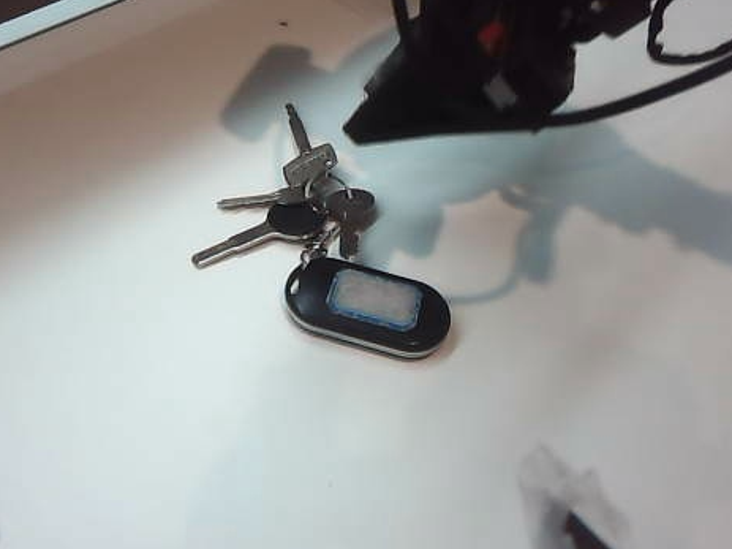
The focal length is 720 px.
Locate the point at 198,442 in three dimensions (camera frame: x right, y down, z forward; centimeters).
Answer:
(-6.2, 6.2, 26.6)

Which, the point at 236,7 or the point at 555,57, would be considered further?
the point at 236,7

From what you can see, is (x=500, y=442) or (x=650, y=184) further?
(x=650, y=184)

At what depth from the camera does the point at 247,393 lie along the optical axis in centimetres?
27.9

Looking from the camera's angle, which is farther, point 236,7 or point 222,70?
point 236,7

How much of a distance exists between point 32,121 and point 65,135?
21 mm

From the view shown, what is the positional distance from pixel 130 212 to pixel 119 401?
0.313ft

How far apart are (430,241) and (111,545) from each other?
0.600 ft

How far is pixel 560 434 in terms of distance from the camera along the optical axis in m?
0.285

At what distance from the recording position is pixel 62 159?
0.341m

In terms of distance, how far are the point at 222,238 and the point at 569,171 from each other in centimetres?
18.2

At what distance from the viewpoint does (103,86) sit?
375mm

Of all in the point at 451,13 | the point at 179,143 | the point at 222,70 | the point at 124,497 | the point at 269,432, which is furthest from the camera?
the point at 222,70

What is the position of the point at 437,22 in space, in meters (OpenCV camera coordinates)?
(0.023, -0.082, 0.231)

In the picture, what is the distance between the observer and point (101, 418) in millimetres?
266

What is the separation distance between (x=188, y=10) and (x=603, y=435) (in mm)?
328

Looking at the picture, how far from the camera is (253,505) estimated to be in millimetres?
255

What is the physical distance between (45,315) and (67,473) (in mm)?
69

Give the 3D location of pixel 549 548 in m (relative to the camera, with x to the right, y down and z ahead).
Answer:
(0.063, 0.094, 0.259)

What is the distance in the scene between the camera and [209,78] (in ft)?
1.276

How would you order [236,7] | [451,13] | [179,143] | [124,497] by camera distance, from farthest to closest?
[236,7], [179,143], [124,497], [451,13]

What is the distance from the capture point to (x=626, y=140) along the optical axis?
39.4 centimetres

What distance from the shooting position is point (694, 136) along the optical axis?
401 millimetres
